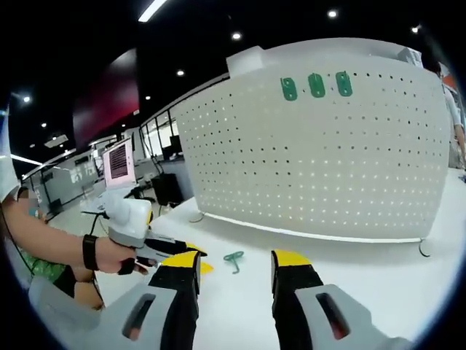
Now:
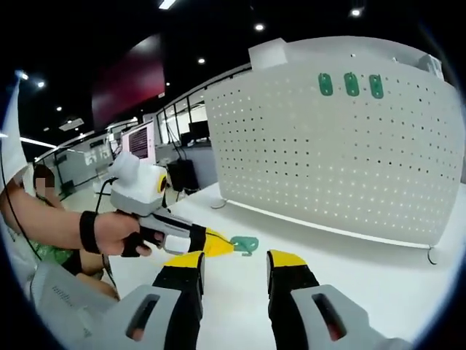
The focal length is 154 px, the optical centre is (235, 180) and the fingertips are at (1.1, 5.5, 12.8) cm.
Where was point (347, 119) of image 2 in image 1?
[315, 122]
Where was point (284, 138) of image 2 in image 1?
[257, 147]
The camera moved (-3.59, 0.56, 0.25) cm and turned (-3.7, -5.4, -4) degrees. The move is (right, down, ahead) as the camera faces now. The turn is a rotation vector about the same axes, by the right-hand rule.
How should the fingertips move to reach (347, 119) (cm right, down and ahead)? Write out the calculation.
Same point in image 1: (315, 122)
Lens distortion: too large to triangulate
Depth ≈ 20.7 cm
Right of the camera ≈ 20.2 cm
Down from the camera ≈ -10.9 cm
Offset = (right, down, depth) - fingertips = (20.2, -10.9, 20.7) - (1.1, 5.5, 12.8) = (19.1, -16.4, 7.9) cm
Between the fingers? no
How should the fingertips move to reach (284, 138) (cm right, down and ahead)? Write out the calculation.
Same point in image 1: (257, 147)
Lens distortion: too large to triangulate
Depth ≈ 31.1 cm
Right of the camera ≈ 10.5 cm
Down from the camera ≈ -9.1 cm
Offset = (right, down, depth) - fingertips = (10.5, -9.1, 31.1) - (1.1, 5.5, 12.8) = (9.4, -14.6, 18.3) cm
Between the fingers? no
